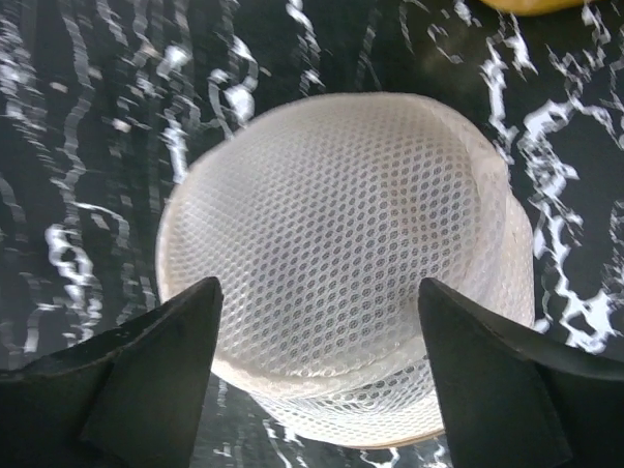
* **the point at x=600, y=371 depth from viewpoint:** 6 cm.
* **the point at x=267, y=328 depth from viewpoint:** 15 cm.
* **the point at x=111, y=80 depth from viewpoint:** 26 cm.
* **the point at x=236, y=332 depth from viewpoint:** 16 cm.
